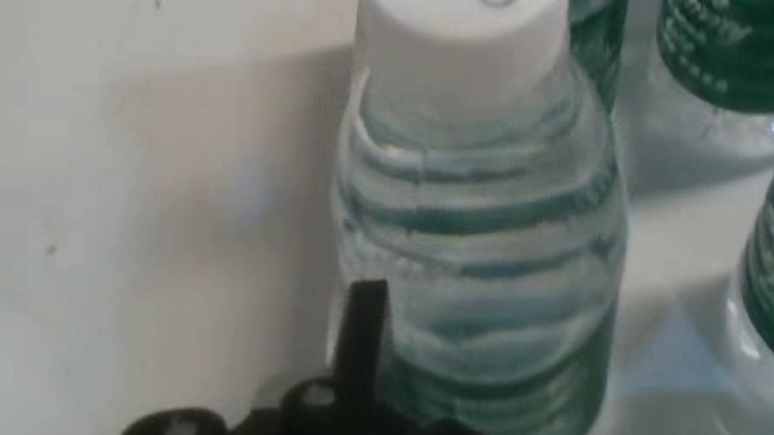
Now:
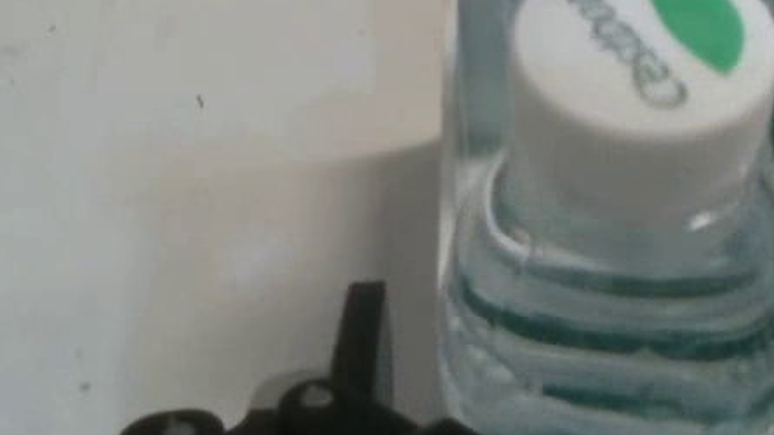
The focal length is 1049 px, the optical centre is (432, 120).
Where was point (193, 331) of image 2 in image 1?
[152, 202]
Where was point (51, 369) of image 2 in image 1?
[26, 233]
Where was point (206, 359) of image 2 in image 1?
[162, 225]
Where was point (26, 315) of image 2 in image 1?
[4, 187]
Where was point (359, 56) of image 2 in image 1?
out of view
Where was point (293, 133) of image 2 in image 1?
[243, 31]
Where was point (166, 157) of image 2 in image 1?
[128, 52]
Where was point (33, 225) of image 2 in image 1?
[9, 110]
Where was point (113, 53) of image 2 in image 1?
out of view
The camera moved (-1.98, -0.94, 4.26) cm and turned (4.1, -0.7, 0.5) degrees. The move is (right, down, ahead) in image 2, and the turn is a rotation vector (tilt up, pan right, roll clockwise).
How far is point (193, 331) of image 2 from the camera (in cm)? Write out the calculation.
Match in image 1: (152, 202)
Lens distortion: small
With the camera's turn undone = (152, 202) rotated by (-4.1, 0.7, -0.5) degrees = (164, 280)
Shift in y = 280 − 331 = -51 px
Pixels from centre = 280 − 120 = 160 px
Depth = (focal length × move down − pixels from centre × move ahead) ÷ shift = (1049 × (-0.94) − 160 × 4.26) ÷ (-51) = (-986.06 − 681.6) ÷ (-51) = -1667.66 ÷ (-51) = 32.7 cm
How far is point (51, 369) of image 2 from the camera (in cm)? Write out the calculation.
Match in image 1: (26, 233)
Lens distortion: small
With the camera's turn undone = (26, 233) rotated by (-4.1, 0.7, -0.5) degrees = (38, 312)
Shift in y = 312 − 369 = -57 px
Pixels from centre = 312 − 120 = 192 px
Depth = (focal length × move down − pixels from centre × move ahead) ÷ shift = (1049 × (-0.94) − 192 × 4.26) ÷ (-57) = (-986.06 − 817.92) ÷ (-57) = -1803.98 ÷ (-57) = 31.6 cm
